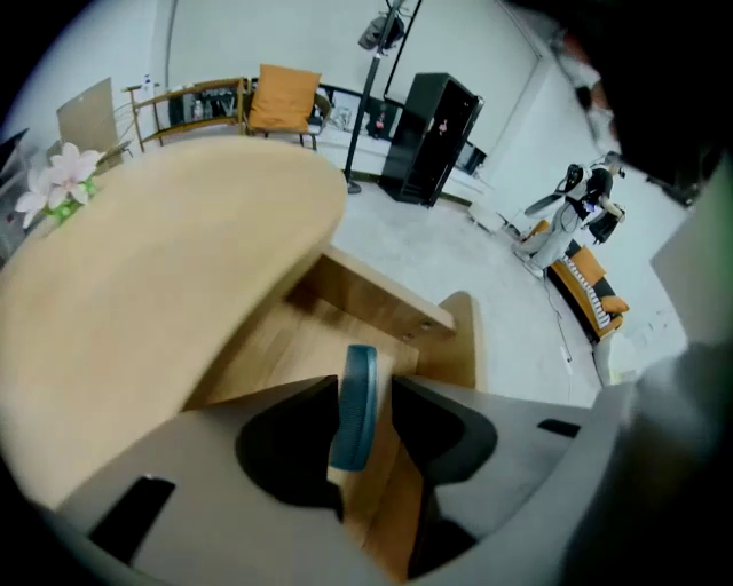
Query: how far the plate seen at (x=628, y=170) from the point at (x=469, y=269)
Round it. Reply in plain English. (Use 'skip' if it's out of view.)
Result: skip
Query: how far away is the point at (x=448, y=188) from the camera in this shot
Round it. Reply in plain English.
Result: The scene depth at the point at (x=448, y=188) is 1.8 m.
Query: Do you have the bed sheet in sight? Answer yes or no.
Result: No
